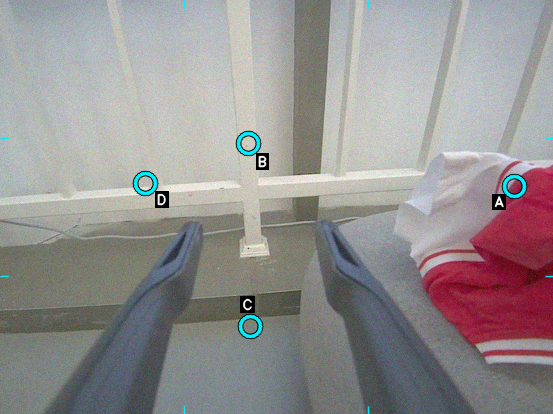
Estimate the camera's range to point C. Relative to the camera, point C sits at a depth of 60.1 cm.
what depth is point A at Point A has a depth from the camera of 16.8 cm.
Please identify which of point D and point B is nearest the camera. Of point B and point D, the one nearer the lens is point B.
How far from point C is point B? From point B to point C it is 38.9 cm.
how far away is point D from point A distance from point A to point D is roughly 86.8 cm
